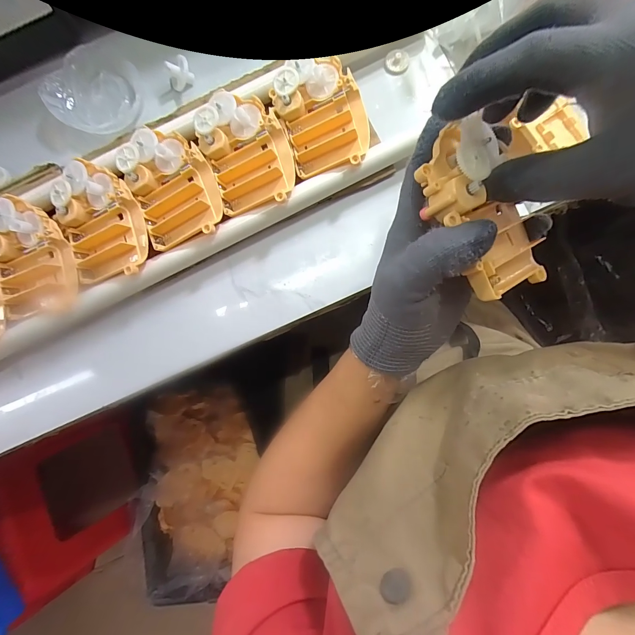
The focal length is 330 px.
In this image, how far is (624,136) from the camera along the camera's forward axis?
0.140 m

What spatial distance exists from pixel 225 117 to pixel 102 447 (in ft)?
2.889

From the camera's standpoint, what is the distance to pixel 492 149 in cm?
18.2

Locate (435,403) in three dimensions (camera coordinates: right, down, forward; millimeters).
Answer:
(79, 57, 220)

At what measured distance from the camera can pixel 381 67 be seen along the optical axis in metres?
0.311

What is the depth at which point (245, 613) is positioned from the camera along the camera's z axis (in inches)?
7.55

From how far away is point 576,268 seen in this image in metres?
0.523

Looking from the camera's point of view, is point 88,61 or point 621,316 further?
point 621,316

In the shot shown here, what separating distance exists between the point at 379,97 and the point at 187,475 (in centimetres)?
92.3

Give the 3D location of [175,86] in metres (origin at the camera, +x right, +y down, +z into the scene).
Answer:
(-0.137, -0.223, 0.316)

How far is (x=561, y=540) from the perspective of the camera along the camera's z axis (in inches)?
5.53

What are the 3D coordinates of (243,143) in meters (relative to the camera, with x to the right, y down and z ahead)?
(-0.063, -0.147, 0.276)

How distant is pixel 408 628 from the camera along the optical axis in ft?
0.426

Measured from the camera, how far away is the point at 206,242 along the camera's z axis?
277 mm

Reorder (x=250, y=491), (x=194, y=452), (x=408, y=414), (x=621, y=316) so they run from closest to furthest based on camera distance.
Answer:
(x=408, y=414) < (x=250, y=491) < (x=621, y=316) < (x=194, y=452)

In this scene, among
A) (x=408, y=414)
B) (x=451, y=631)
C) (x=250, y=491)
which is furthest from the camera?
(x=250, y=491)

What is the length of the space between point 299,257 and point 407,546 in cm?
22.8

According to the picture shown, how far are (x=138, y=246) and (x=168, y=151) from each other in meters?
0.082

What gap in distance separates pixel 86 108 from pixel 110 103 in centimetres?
2.2

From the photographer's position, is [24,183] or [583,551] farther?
[24,183]

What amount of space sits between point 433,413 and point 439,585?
0.308ft

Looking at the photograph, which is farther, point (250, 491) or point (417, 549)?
point (250, 491)

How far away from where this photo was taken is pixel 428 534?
6.22 inches
